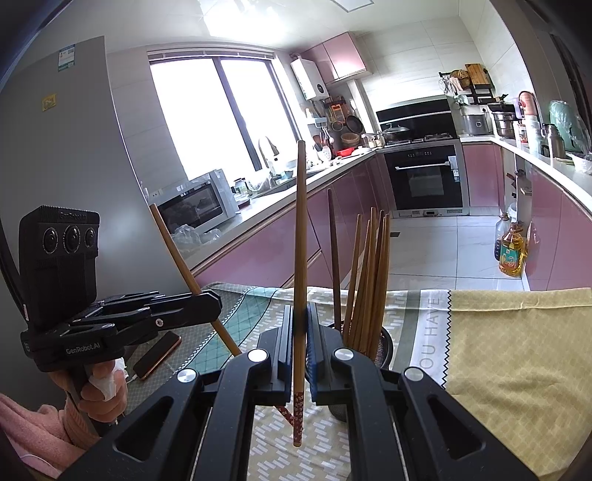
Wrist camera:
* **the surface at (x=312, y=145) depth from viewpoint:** 219 centimeters
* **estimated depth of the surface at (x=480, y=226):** 158 centimeters
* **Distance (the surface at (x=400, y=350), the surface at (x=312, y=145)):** 232 centimeters
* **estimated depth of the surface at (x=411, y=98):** 188 centimeters
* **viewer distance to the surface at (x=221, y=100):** 148 centimeters
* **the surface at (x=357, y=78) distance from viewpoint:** 205 centimeters
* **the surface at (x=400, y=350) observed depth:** 27 centimeters
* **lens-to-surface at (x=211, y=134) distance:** 146 centimeters
